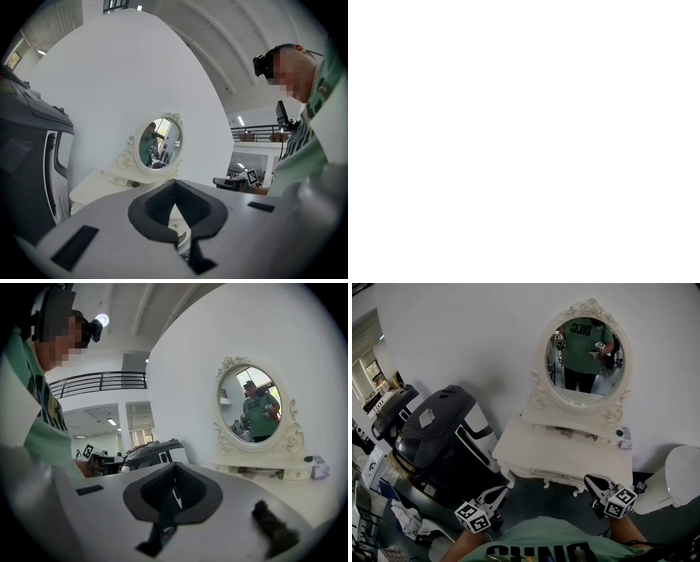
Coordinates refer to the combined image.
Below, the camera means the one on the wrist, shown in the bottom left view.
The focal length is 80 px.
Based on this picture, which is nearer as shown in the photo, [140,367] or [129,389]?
[129,389]

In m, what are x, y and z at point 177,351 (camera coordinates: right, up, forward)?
(0.031, 1.084, 1.013)

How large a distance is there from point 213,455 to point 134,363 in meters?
4.815

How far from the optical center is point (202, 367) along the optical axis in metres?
0.724

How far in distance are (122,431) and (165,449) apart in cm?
185.5

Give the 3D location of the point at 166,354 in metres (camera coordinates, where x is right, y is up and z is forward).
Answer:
(-0.182, 1.336, 1.330)

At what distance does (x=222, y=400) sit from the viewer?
0.647 m

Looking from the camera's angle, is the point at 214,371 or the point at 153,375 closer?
the point at 214,371

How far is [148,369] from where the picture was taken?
2.465 meters

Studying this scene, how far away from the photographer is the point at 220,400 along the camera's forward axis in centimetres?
65.9

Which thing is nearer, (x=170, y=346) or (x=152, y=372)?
(x=170, y=346)

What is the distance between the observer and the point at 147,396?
2.681 metres

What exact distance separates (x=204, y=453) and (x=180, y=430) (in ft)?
1.672

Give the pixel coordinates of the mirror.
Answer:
(255, 411)

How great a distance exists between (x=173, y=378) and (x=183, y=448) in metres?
1.065

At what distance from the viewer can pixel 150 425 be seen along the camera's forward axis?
579.5 cm

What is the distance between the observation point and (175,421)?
4.441 ft

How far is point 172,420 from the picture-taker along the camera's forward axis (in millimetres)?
1437
